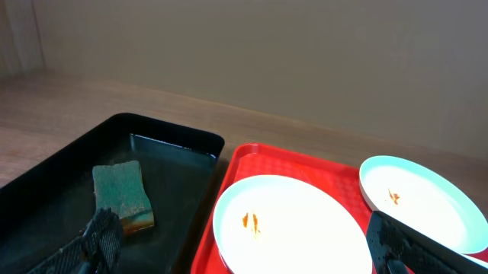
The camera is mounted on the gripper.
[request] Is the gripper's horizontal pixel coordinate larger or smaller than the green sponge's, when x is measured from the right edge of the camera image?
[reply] Smaller.
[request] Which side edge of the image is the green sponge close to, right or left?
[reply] Left.
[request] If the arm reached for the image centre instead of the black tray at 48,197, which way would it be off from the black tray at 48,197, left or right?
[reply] Right.
